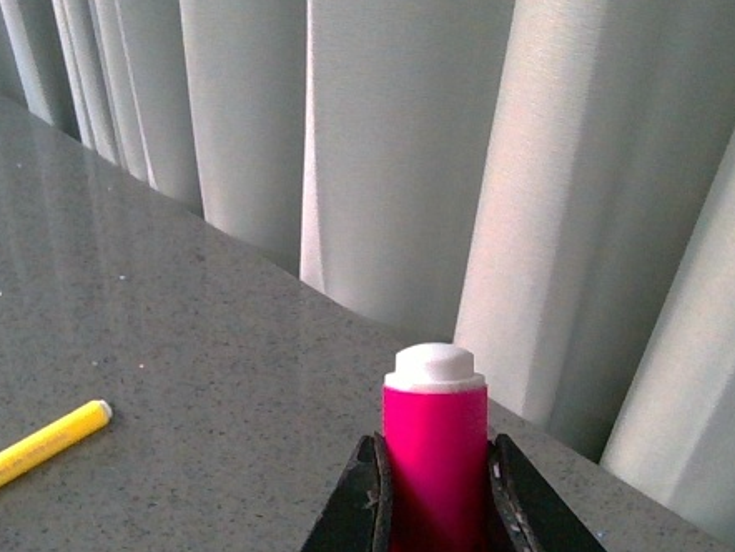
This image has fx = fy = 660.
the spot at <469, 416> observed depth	3.5 inches
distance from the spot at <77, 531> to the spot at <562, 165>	11.7 inches
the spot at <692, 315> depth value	12.2 inches
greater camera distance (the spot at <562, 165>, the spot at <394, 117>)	the spot at <394, 117>
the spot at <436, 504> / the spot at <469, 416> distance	0.5 inches
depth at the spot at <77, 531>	12.5 inches
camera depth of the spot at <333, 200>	17.7 inches
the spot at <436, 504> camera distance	3.4 inches
